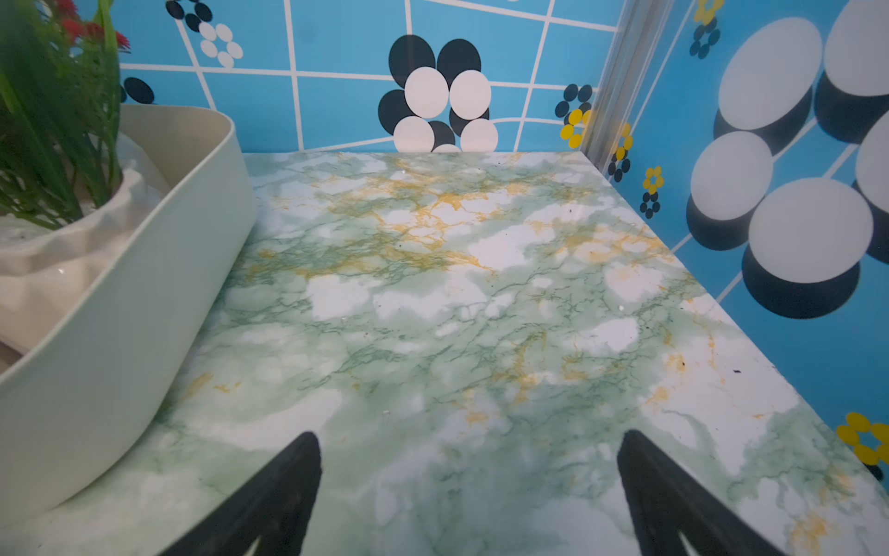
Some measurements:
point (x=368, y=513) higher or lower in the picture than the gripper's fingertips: lower
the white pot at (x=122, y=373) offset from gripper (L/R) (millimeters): 148 to the left
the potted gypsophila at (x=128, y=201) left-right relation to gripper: left
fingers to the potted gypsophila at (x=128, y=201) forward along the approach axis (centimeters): 8.4
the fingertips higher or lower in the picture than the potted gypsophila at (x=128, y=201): lower
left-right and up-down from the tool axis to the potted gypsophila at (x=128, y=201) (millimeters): 162 to the left / 50 up
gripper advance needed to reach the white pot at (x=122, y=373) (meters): 0.038
